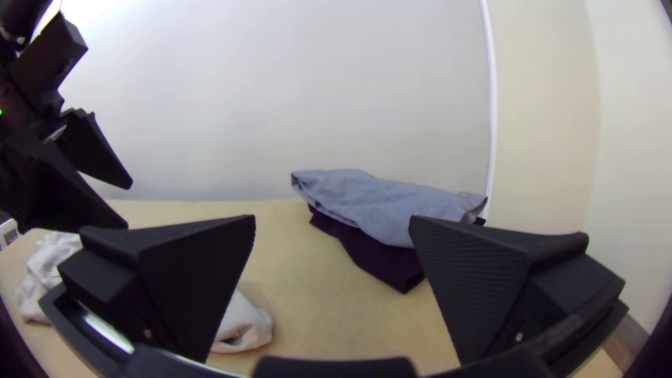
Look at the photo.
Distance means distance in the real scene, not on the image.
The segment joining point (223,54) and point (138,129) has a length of 38 centimeters.
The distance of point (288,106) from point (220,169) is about 27 centimeters.
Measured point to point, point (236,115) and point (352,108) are 31 centimeters apart.
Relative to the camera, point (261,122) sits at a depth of 61 centimeters.
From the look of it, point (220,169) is 63 centimeters from the camera.
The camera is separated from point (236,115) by 60 centimeters.
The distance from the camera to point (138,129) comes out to 58 centimeters.
